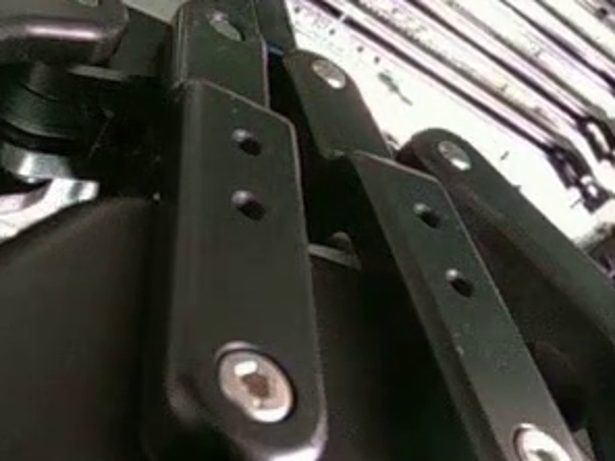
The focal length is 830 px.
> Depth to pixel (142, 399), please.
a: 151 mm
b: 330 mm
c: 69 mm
c
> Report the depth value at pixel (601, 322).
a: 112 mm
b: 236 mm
a
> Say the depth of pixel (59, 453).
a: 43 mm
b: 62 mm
b
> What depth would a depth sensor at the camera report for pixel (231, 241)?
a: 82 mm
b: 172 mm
a
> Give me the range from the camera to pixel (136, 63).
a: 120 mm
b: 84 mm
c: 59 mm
a
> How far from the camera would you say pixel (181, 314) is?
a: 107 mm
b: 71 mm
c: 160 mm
b
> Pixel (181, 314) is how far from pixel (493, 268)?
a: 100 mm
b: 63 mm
b
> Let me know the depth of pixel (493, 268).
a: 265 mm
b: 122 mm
b
